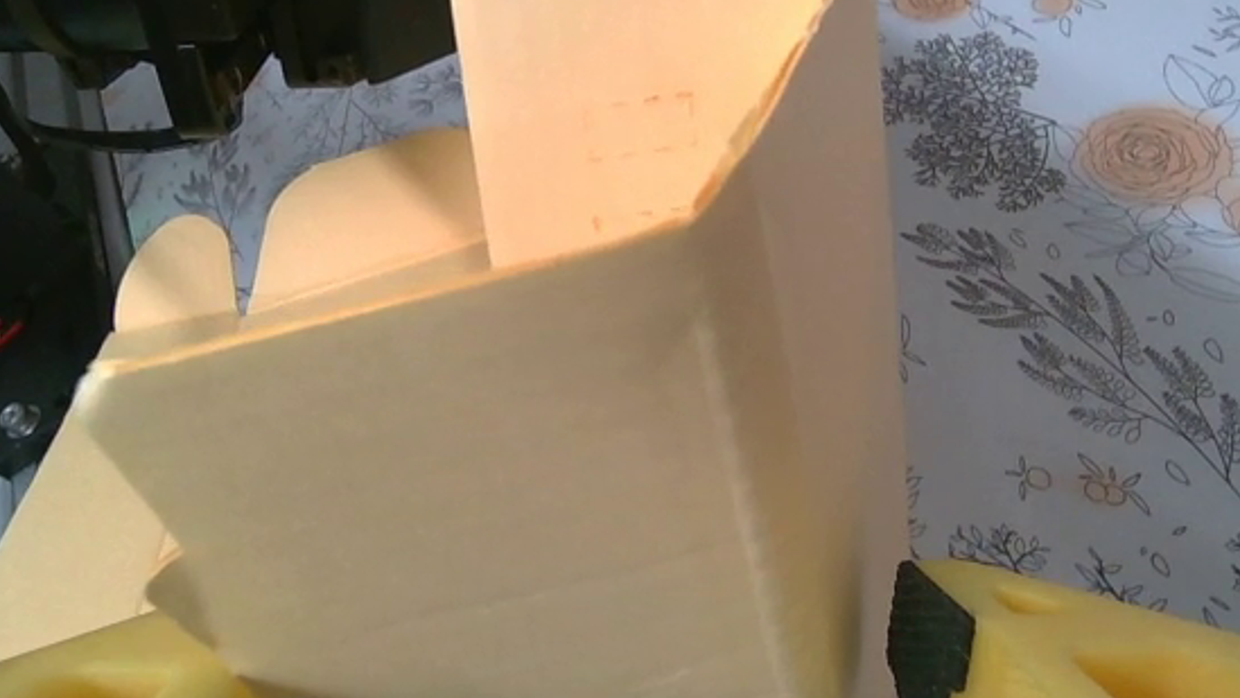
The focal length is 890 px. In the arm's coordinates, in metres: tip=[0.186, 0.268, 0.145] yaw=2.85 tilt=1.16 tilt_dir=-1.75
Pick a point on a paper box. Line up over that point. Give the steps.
Paper box: at (563, 498)
Going straight down, the gripper lands at: (625, 606)
Offset right in the image ≈ 0.006 m, ignoring height (the point only appears left of the landing spot because of the viewpoint)
Offset up in the image ≈ -0.007 m, ignoring height (the point only appears above the landing spot because of the viewpoint)
Image right, in the arm's axes = (cos(yaw), sin(yaw)) = (cos(2.85), sin(2.85)) = (-0.958, 0.287)
Image up, in the arm's axes = (-sin(yaw), cos(yaw)) = (-0.287, -0.958)
Move = offset right × image right + offset up × image up = 0.006 × (-0.958, 0.287) + (-0.007) × (-0.287, -0.958) = (-0.004, 0.008) m
Goal = tip + move = (0.186, 0.268) + (-0.004, 0.008) = (0.182, 0.276) m
Distance to move = √((-0.004)² + 0.008²) = 0.009 m
Lined up to begin with (within 0.02 m)? 0.009 < 0.02, so yes
